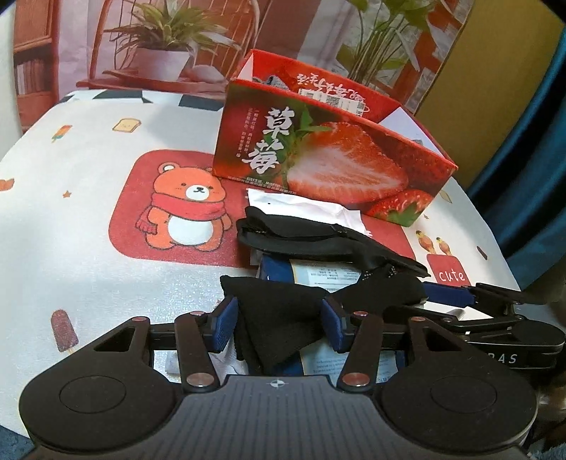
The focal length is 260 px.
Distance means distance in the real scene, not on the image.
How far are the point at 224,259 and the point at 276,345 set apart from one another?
0.118 metres

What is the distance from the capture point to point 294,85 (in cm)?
41.4

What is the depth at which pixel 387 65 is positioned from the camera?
1.791 ft

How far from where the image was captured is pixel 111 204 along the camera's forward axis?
0.240 meters

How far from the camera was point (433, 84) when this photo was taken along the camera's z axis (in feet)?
1.891

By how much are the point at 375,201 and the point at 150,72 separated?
2.000ft

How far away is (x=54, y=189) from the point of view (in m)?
0.223

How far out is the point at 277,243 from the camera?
22.3 centimetres

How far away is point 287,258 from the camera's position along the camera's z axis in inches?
8.48

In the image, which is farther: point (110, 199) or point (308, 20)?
point (308, 20)

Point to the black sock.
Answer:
[279,318]

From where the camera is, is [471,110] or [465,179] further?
[465,179]

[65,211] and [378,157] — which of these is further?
[378,157]

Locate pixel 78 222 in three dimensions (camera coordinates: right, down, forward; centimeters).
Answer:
(-20.5, -1.6, 21.3)

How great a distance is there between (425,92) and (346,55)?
27.1 centimetres

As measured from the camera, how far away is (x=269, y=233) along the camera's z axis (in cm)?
23.3

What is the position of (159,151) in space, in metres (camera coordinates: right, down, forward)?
(-0.161, -0.116, 0.317)

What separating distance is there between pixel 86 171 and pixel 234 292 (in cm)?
26.0

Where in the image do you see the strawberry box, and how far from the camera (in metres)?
[407, 166], 0.292 metres
